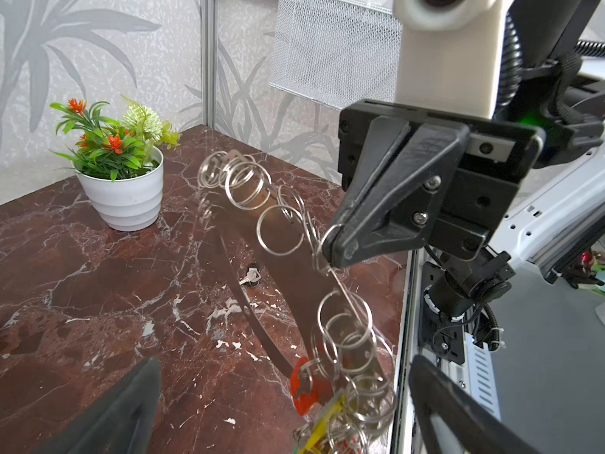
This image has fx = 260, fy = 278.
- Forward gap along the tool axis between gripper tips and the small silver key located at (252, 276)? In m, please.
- approximately 0.301 m
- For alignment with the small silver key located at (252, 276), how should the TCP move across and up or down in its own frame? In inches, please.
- 2.0 in to the left, 7.3 in down
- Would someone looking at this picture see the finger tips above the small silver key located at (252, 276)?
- no
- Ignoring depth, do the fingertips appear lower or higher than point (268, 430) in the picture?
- higher
